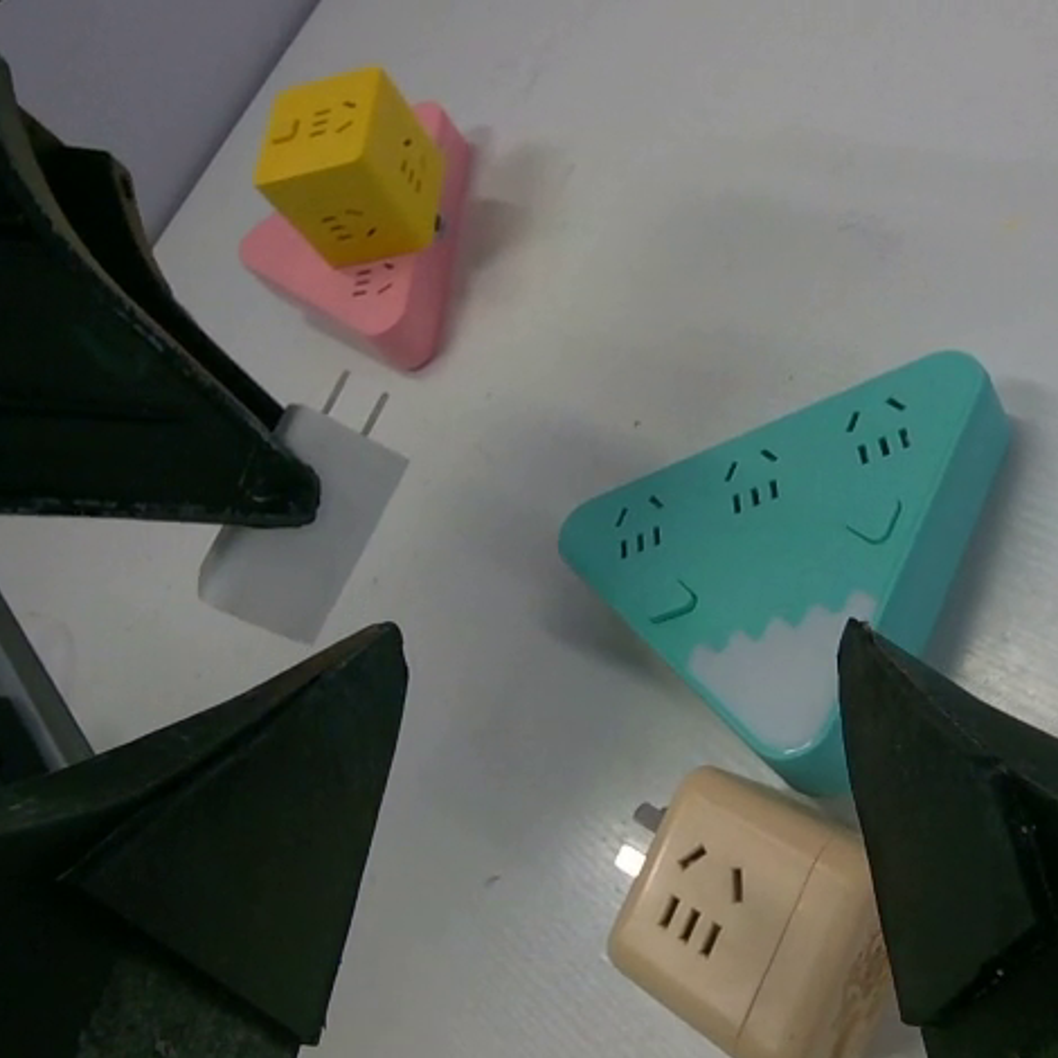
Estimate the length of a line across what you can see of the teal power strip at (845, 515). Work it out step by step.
True size ~ 12.3 cm
Edges: (684, 677), (987, 374)
Size in pixels = sqrt((987 - 684)**2 + (677 - 374)**2) = 429 px
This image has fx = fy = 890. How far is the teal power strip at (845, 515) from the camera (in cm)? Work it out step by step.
Distance from the camera = focal length * true size / size in pixels = 890 * 12.3 / 429 = 25.5 cm
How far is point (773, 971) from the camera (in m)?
0.20
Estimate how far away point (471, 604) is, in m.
0.37
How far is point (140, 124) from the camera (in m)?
0.63
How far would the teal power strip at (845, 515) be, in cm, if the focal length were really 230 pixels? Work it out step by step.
Distance from the camera = focal length * true size / size in pixels = 230 * 12.3 / 429 = 6.6 cm
